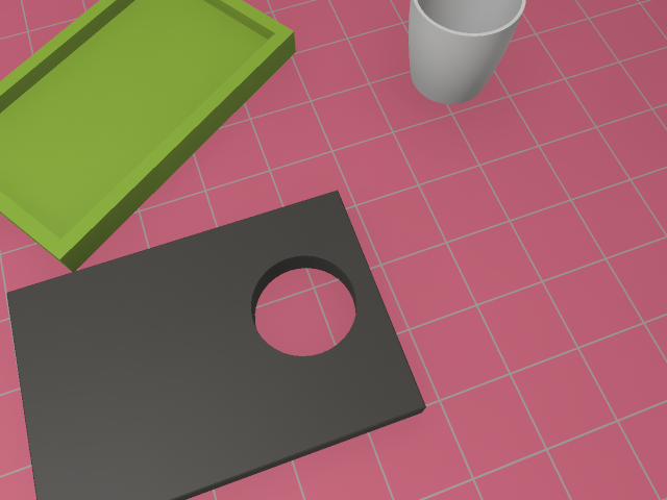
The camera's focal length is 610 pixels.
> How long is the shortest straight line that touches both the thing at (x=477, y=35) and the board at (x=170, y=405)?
7.2 cm
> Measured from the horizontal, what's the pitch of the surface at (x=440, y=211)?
0 deg
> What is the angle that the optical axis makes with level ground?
66 deg
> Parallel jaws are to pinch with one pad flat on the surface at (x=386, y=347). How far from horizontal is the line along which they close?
90 deg
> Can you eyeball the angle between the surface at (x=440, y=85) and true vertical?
8 deg
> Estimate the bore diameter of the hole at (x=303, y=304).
4.3 cm
